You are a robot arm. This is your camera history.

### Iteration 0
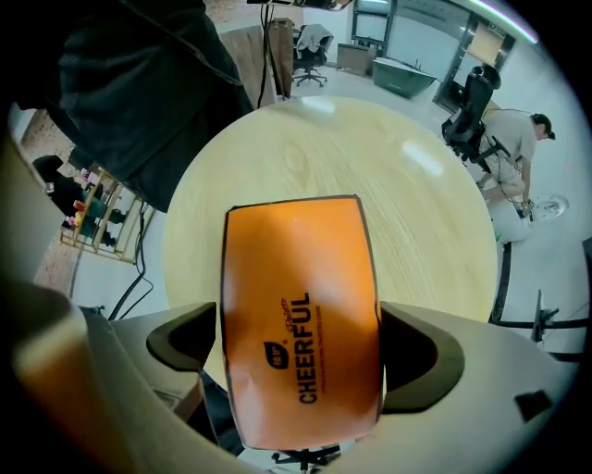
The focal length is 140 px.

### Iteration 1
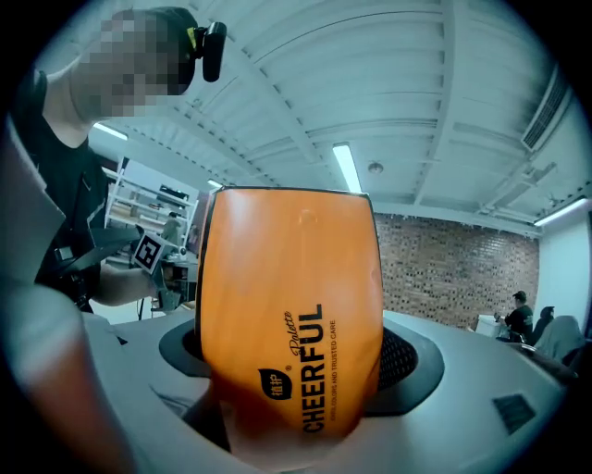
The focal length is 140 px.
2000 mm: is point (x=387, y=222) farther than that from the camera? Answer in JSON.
{"value": true}
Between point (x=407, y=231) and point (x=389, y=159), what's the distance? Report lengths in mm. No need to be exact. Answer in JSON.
{"value_mm": 1852}
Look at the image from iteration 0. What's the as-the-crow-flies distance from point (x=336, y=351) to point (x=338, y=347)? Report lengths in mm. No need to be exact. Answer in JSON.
{"value_mm": 3}
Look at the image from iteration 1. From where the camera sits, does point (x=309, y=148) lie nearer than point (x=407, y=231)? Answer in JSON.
{"value": true}
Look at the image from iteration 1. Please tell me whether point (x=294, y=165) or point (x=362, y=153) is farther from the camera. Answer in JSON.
{"value": "point (x=294, y=165)"}
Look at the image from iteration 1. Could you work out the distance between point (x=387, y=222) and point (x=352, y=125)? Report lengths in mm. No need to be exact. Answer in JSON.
{"value_mm": 2550}
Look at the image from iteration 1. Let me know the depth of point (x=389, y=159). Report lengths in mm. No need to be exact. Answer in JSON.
{"value_mm": 2167}
